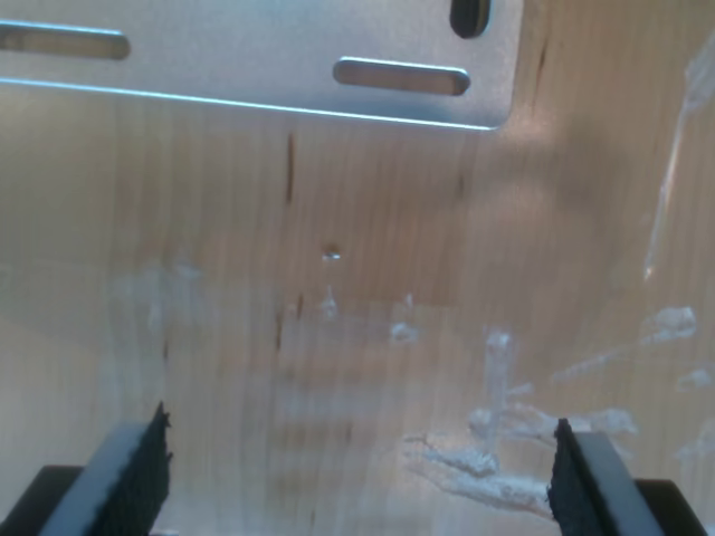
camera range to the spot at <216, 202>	0.16 m
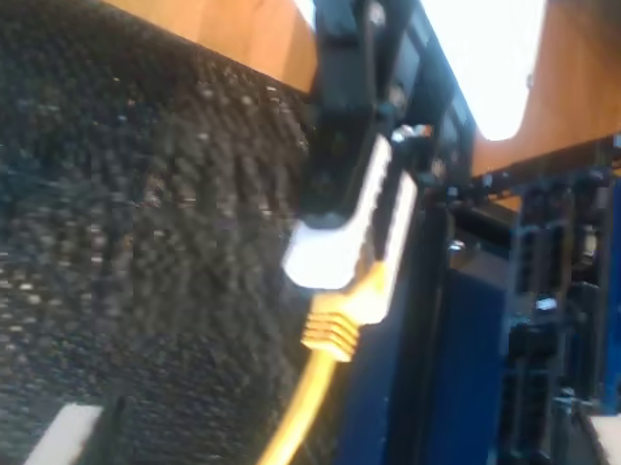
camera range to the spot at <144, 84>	0.55 m
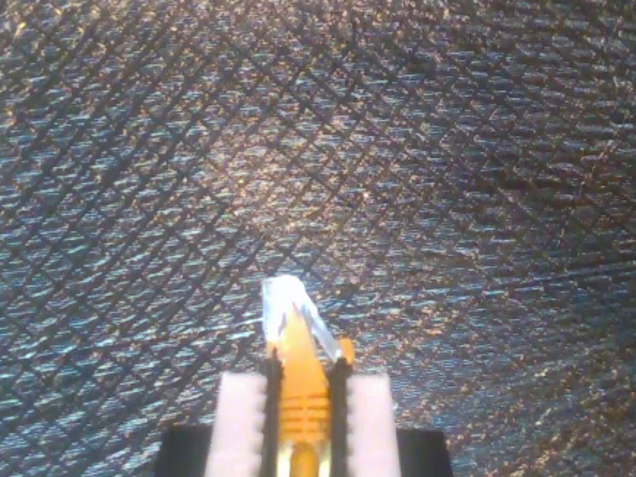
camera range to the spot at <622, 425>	0.32 m
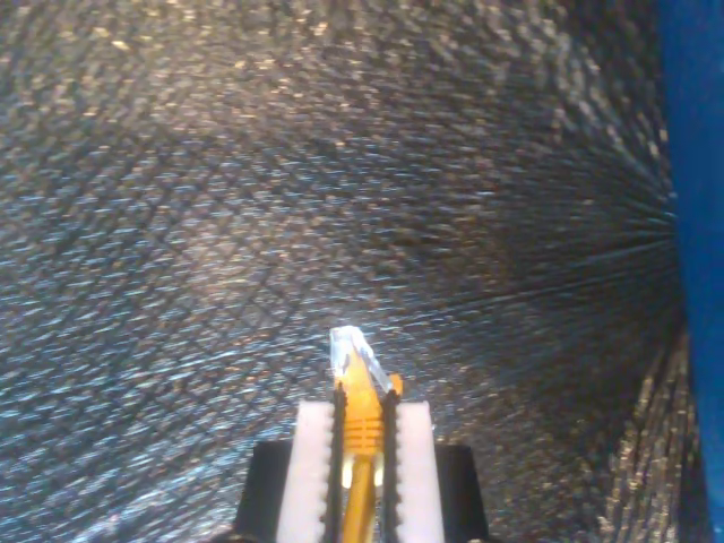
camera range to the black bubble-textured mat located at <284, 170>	0.30 m
